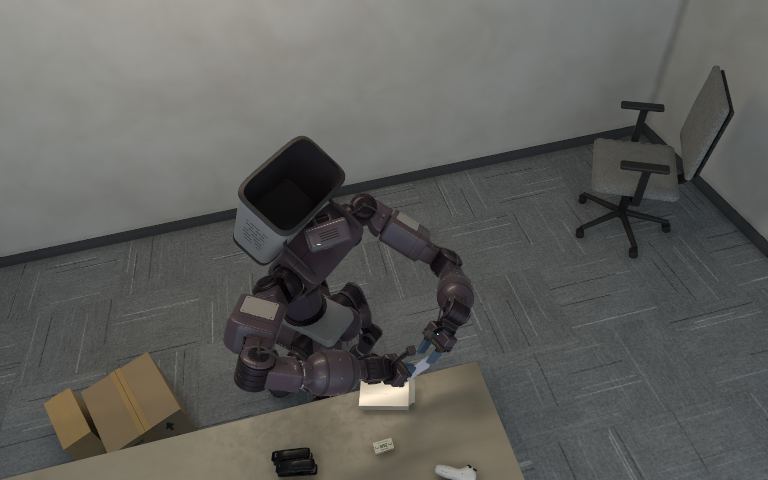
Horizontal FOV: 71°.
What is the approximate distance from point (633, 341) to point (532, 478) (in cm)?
92.0

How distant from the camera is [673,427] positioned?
242.8 centimetres

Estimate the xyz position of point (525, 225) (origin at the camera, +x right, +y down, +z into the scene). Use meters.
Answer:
(0.890, -0.091, 3.377)

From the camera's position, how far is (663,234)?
10.618 feet

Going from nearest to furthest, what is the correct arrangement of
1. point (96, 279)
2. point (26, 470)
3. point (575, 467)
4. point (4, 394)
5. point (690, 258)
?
point (575, 467)
point (26, 470)
point (4, 394)
point (690, 258)
point (96, 279)

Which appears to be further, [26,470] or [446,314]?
[26,470]

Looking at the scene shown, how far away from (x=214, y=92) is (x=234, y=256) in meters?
1.006

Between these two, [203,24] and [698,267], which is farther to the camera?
[698,267]

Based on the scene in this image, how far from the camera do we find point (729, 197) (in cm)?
324.9

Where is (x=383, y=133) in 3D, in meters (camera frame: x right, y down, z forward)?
(-0.003, -0.682, 3.436)

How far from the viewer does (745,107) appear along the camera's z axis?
2.989m

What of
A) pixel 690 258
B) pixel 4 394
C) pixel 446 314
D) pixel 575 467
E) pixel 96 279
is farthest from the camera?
pixel 96 279

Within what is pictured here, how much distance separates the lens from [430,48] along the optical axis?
3.100 meters

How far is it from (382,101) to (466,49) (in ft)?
1.895

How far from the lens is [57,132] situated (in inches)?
115.90

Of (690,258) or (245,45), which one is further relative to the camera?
(690,258)

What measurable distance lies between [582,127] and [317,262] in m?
2.706

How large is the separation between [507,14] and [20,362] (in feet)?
10.954

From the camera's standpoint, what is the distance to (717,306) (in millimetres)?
2855

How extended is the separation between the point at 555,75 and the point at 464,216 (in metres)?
1.066

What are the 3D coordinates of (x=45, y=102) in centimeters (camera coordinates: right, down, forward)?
(-177.6, -72.1, 281.7)

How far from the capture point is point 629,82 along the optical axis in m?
3.600

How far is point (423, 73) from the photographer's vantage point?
320.2 cm
